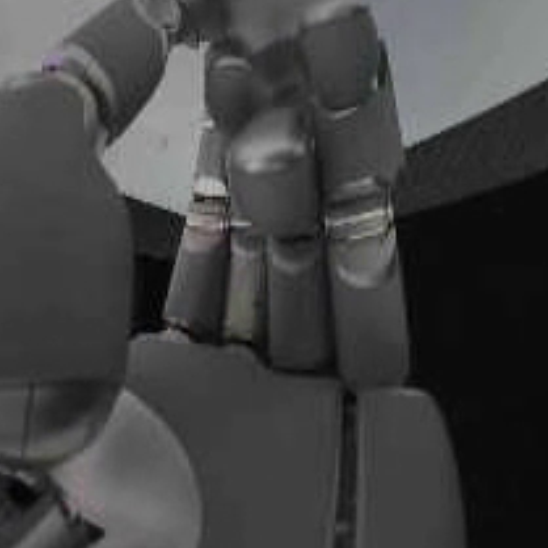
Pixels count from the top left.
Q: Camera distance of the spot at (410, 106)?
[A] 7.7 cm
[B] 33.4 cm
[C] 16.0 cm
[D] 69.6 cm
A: C
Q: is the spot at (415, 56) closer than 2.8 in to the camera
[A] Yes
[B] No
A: B
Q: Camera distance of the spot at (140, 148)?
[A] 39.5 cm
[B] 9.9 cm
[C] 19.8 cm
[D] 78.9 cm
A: C
